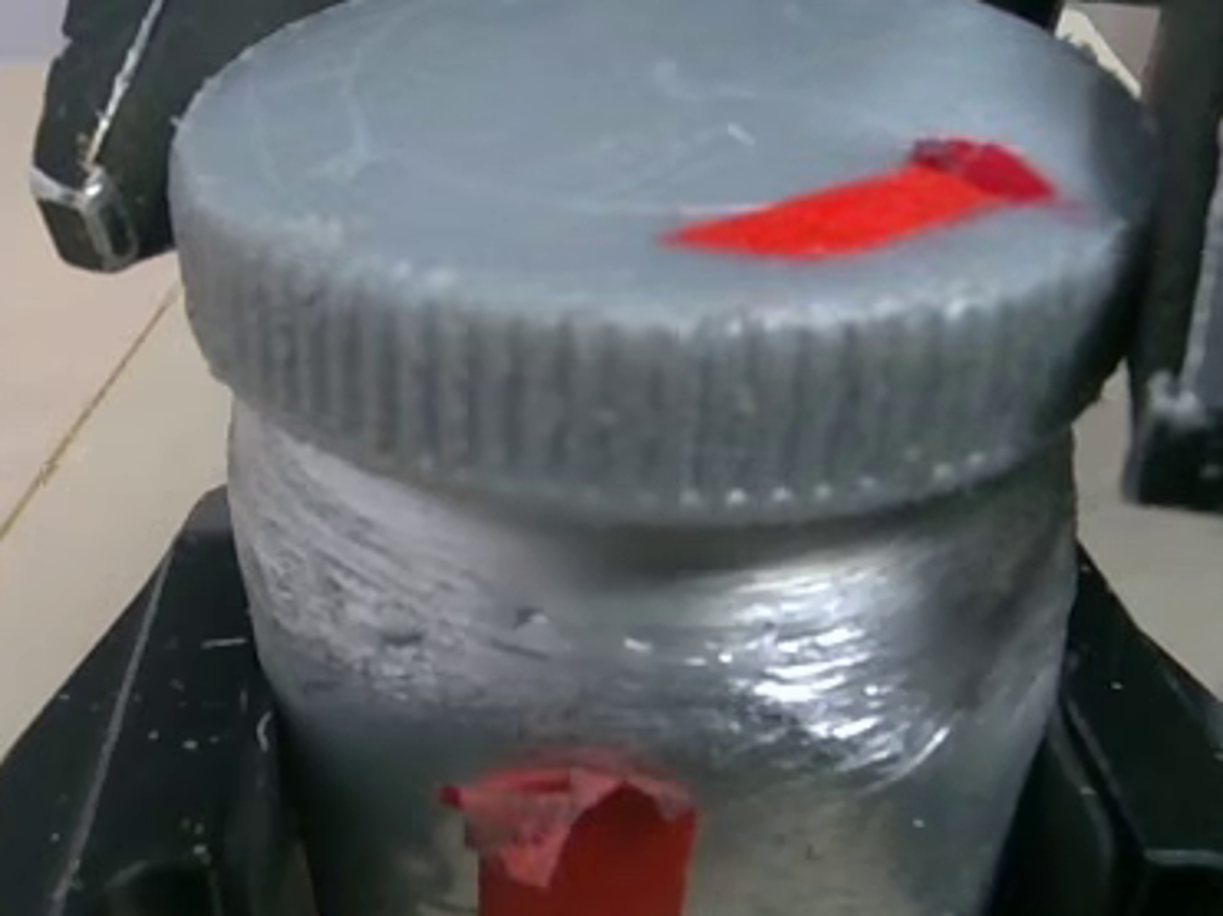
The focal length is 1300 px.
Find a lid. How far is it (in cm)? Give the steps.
Location: (621, 232)
Edge pixels: (179, 235), (1135, 235)
Span in pixels = 1135 - 179 = 956 px
Actual span ≈ 4.1 cm
Depth = focal length * actual span / span in pixels = 1300 * 4.1 / 956 = 5.6 cm
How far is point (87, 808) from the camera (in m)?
0.061
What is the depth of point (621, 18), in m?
0.068
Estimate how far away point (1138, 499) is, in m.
0.052
